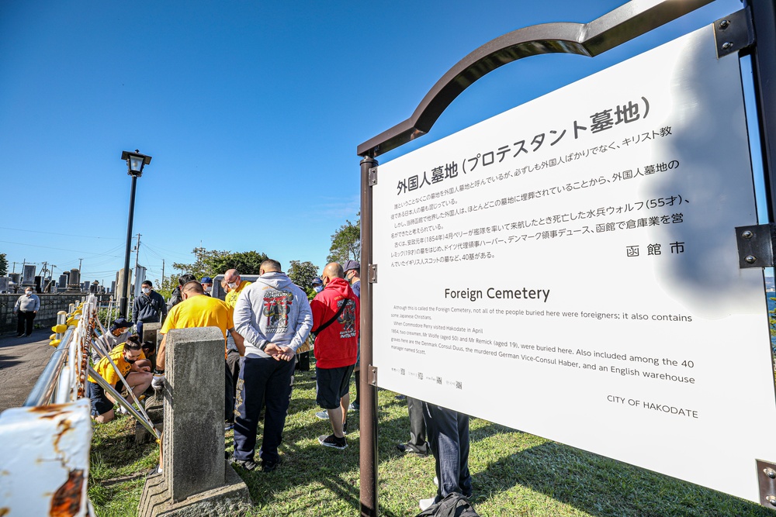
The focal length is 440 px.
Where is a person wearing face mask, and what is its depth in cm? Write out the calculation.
Position in the image: (334, 349)
Endpoints: (334, 262), (334, 446)
Apparent span = 446 - 262 = 184 px
Real span ≈ 172.5 cm
Distance from the camera = focal length · real span / apparent span = 440 · 172.5 / 184 = 412.5 cm
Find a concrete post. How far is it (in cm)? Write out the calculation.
Position in the image: (193, 411)
Endpoints: (192, 494), (196, 329)
Apparent span = √((196 - 192)² + (494 - 329)²) = 165 px
Real span ≈ 107.4 cm
Distance from the camera = focal length · real span / apparent span = 440 · 107.4 / 165 = 286.4 cm
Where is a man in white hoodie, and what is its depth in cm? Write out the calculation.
Position in the image: (268, 360)
Endpoints: (252, 469), (277, 261)
Apparent span = √((277 - 252)² + (469 - 261)²) = 209 px
Real span ≈ 171.9 cm
Distance from the camera = focal length · real span / apparent span = 440 · 171.9 / 209 = 361.9 cm
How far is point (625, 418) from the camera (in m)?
1.683
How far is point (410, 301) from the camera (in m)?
2.358
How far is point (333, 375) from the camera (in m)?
3.956
